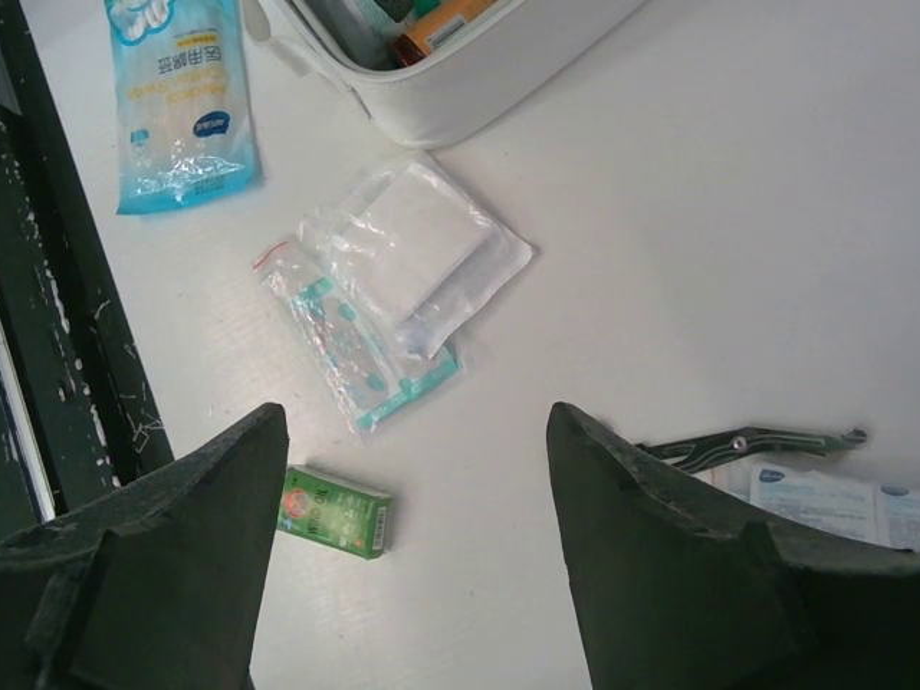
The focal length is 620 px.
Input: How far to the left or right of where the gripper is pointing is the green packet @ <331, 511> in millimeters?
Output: 47 millimeters to the left
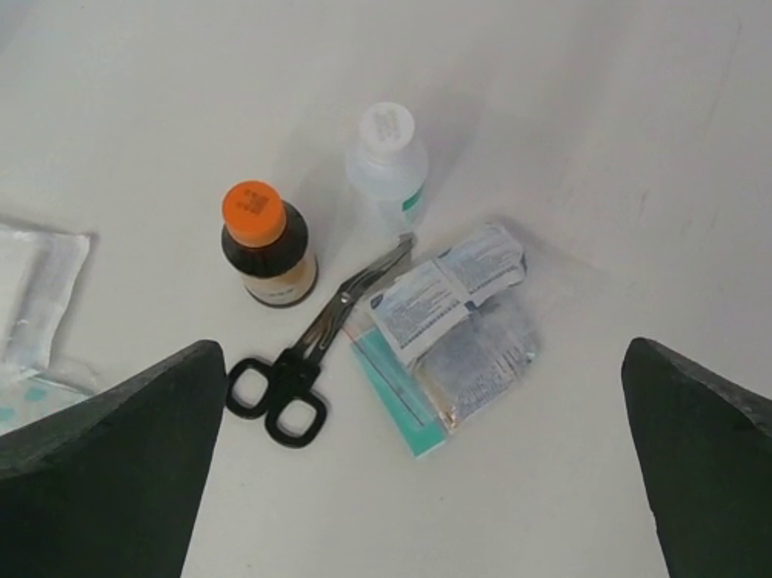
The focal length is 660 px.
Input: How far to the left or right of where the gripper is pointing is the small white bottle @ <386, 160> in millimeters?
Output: 20 millimeters to the left
